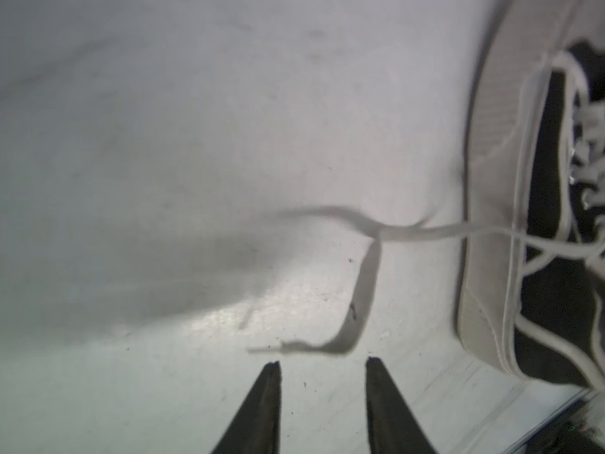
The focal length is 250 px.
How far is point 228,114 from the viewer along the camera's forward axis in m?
0.095

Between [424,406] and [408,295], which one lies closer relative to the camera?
[408,295]

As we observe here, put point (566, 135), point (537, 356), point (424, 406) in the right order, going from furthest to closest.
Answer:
point (424, 406) > point (537, 356) > point (566, 135)

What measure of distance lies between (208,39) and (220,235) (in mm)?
65

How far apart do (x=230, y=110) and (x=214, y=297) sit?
0.236 ft

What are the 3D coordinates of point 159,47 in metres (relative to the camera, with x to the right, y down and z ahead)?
(-0.045, -0.053, 0.082)

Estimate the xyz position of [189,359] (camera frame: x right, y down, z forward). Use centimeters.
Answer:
(-5.0, 5.5, 11.5)

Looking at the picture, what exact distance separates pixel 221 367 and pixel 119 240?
0.070 meters

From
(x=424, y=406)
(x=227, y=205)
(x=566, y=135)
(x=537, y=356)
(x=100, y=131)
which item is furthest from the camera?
(x=424, y=406)

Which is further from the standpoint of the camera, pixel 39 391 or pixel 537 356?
pixel 537 356

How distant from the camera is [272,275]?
12.0 cm

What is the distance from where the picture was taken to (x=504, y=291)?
154 millimetres

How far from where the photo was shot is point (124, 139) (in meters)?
0.085

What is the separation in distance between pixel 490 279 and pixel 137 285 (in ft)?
0.635

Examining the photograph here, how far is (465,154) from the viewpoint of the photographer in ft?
0.498

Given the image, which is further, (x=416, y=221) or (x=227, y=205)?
(x=416, y=221)

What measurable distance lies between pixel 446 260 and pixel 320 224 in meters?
0.106

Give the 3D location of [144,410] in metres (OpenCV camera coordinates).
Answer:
(-0.068, 0.074, 0.112)

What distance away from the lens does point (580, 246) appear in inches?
5.30

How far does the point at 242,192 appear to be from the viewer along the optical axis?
0.104 meters

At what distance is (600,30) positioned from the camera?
0.414ft

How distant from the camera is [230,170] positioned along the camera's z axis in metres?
0.100

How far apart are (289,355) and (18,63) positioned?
14.3 cm
